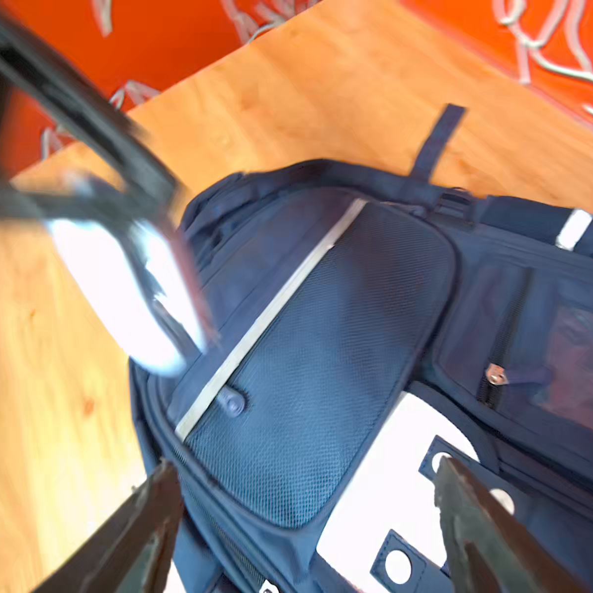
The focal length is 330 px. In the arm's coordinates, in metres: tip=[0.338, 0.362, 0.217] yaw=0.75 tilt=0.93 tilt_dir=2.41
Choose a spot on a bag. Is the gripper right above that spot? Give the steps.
Bag: pixel (427, 319)
Spot straight below the gripper: (333, 468)
Error right in the picture: about 0.075 m
Error up in the picture: about 0.093 m
Picture right, in the arm's axes = (cos(yaw), sin(yaw)) = (cos(0.75), sin(0.75)) = (0.732, 0.682)
Picture up, in the arm's axes = (-sin(yaw), cos(yaw)) = (-0.682, 0.732)
Move = error right * picture right + error up * picture up = 0.075 * (0.732, 0.682) + 0.093 * (-0.682, 0.732) = (-0.009, 0.119) m
New position = tip + move = (0.338, 0.362) + (-0.009, 0.119) = (0.329, 0.481) m
Distance to move = sqrt((-0.009)^2 + 0.119^2) = 0.119 m
Lined up (within 0.02 m)? 0.119 >= 0.02, so no
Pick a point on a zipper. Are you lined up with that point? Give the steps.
Zipper: pixel (493, 377)
Spot straight below the gripper: (333, 468)
Error right in the picture: about 0.114 m
Error up in the picture: about 0.051 m
Picture right, in the arm's axes = (cos(yaw), sin(yaw)) = (cos(0.75), sin(0.75)) = (0.732, 0.682)
Picture up, in the arm's axes = (-sin(yaw), cos(yaw)) = (-0.682, 0.732)
Move = error right * picture right + error up * picture up = 0.114 * (0.732, 0.682) + 0.051 * (-0.682, 0.732) = (0.049, 0.115) m
New position = tip + move = (0.338, 0.362) + (0.049, 0.115) = (0.387, 0.477) m
Distance to move = sqrt(0.049^2 + 0.115^2) = 0.125 m
Lined up (within 0.02 m)? 0.125 >= 0.02, so no
